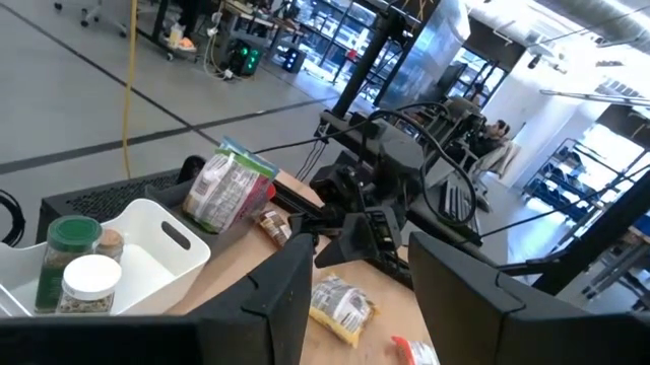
(1) Which one is closer up, the spot at (48, 349) or the spot at (225, 77)?
Solution: Looks like the spot at (48, 349).
(2) What's the length of the vector from the spot at (258, 142) to the spot at (399, 239)?
Solution: Roughly 2.97m.
(3) is the spot at (399, 239) further away than 0.9m from cam
Solution: No
(4) what is distance of the spot at (526, 75) to the camera
Solution: It's 4.63m away.
(5) If I'm looking through this camera, how far away is the spot at (224, 62)?
Solution: Roughly 4.33m from the viewpoint.
(6) how far away is the spot at (279, 31) from the camera in this shot
Solution: 5.13m from the camera.
(7) How far back from the lens is the spot at (258, 142)?
Solution: It's roughly 3.22m from the lens.
